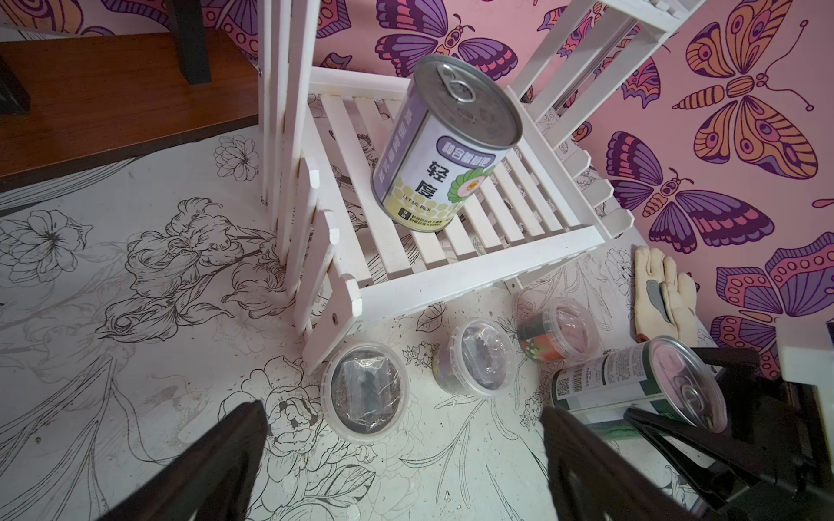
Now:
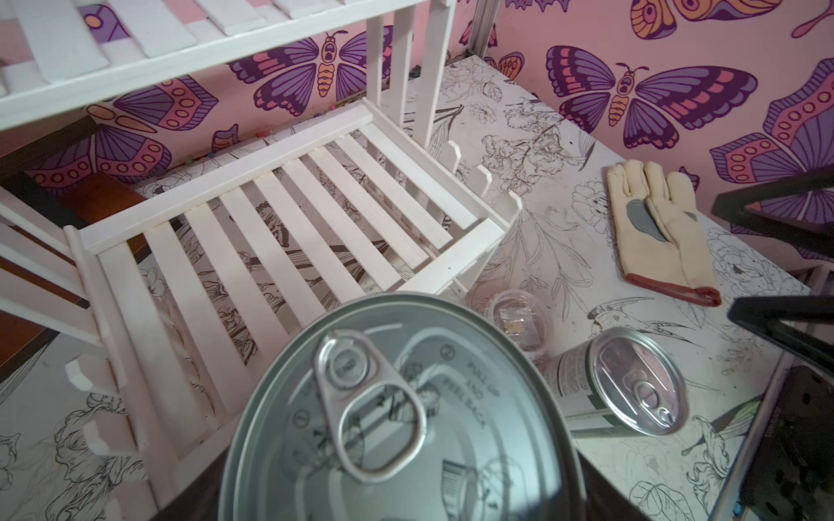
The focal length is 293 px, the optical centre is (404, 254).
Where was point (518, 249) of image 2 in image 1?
[560, 276]
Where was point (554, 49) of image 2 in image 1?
[621, 133]
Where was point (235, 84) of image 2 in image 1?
[371, 21]
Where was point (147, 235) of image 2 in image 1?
[323, 100]
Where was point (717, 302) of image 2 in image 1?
hidden
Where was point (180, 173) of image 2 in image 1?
hidden
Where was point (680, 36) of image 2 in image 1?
[729, 168]
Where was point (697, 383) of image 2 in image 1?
hidden
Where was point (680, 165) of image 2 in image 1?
[688, 270]
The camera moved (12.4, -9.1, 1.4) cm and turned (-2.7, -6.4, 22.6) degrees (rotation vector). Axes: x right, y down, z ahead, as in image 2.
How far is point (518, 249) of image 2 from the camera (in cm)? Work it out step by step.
Match in image 1: (560, 276)
Lens distortion: small
Without the rotation = (560, 276) rotated by (2.7, 6.4, -22.6) degrees = (598, 191)
Parallax in x = 598 - 518 = 80 px
Pixels from centre = 598 - 404 = 194 px
Depth = (focal length × move right - pixels from centre × move ahead) / parallax = (293 × 12.4 - 194 × 1.4) / 80 = (3633.2 - 271.6) / 80 = 3361.6 / 80 = 42.0 cm
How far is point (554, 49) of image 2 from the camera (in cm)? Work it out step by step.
Match in image 1: (621, 133)
Lens distortion: small, but non-square pixels can throw off triangulation
Depth by eye ≈ 59.8 cm
